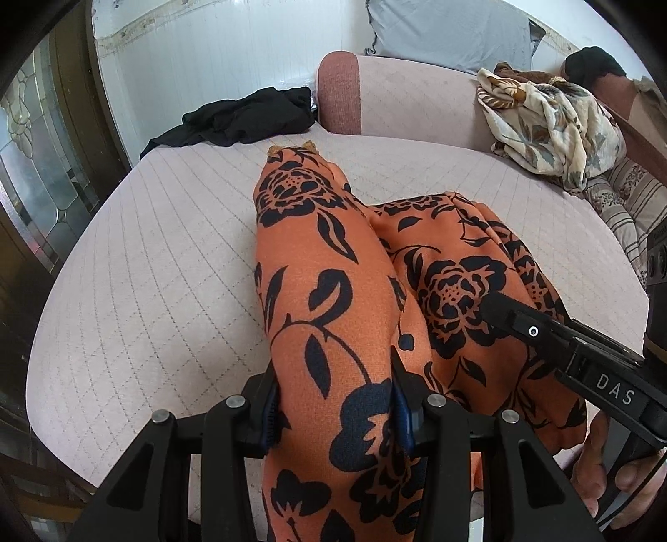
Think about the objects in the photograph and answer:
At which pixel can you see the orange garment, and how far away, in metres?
(334, 300), 0.092 metres

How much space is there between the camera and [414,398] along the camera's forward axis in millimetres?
75

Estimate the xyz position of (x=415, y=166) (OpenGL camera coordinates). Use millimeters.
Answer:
(146, 210, -400)

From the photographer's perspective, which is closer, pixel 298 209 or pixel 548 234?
pixel 298 209

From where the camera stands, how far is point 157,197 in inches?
14.10

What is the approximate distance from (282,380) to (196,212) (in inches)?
12.71

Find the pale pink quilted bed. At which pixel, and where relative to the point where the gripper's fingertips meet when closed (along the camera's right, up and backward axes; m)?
(146, 271), offset (-0.228, 0.053, -0.125)

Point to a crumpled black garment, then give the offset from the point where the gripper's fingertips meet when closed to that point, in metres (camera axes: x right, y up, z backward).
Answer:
(246, 119), offset (-0.172, 0.373, -0.291)

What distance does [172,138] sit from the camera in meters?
0.49

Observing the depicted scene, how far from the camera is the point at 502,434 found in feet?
0.17

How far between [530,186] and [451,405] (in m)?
0.56

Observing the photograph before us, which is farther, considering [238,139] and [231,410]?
[238,139]

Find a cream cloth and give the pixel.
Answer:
[551,121]

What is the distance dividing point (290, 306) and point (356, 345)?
0.03 metres

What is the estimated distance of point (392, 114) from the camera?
47.2cm

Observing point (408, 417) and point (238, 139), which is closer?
point (408, 417)

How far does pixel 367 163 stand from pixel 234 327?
0.34 m

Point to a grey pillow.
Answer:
[450, 35]

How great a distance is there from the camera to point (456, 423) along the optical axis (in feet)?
0.20

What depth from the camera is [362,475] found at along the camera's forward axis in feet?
0.22

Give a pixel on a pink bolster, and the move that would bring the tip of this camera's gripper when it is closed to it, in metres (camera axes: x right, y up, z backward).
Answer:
[396, 99], offset (0.144, 0.451, -0.320)

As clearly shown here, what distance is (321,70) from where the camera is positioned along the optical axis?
0.48 m

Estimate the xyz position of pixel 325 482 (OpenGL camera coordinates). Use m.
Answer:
(-0.002, -0.065, -0.067)
